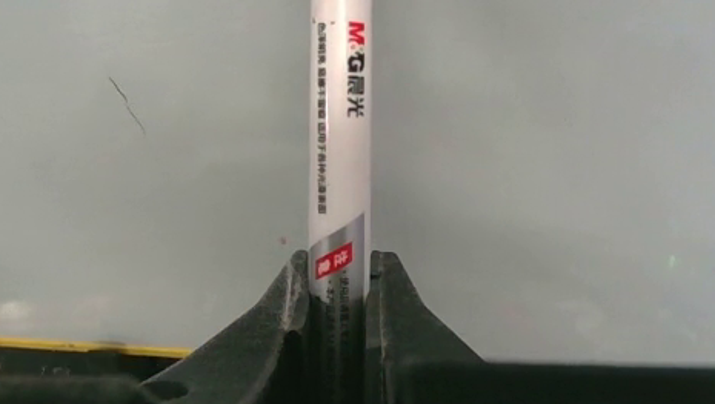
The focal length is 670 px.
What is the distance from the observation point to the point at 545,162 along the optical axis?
0.542ft

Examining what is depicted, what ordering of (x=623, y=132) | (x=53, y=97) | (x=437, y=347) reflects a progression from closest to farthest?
1. (x=437, y=347)
2. (x=623, y=132)
3. (x=53, y=97)

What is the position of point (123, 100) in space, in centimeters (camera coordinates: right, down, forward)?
(-5.9, -2.6, 17.1)

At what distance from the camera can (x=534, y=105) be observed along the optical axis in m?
0.152

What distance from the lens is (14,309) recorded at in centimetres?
27.6

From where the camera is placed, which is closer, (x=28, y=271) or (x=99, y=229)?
(x=99, y=229)

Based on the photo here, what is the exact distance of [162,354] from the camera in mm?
290

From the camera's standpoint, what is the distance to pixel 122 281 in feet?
0.808

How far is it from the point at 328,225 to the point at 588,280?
124 mm

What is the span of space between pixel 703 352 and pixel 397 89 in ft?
0.511

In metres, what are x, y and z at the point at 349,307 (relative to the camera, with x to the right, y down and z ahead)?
(-0.001, 0.017, 0.108)

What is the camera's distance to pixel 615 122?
15.2 cm

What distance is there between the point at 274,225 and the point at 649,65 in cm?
11.5

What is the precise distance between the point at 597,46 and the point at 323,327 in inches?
3.24

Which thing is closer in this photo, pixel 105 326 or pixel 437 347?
pixel 437 347

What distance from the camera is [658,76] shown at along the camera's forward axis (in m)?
0.141

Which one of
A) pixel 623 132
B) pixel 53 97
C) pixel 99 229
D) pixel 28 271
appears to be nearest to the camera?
pixel 623 132

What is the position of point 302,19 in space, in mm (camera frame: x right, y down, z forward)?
(-12, -39, 143)

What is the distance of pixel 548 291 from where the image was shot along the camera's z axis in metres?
0.210

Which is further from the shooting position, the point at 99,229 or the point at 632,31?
the point at 99,229

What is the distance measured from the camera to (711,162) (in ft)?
0.518

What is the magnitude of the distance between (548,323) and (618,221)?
5.9 cm

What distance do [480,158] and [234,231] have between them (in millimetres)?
84
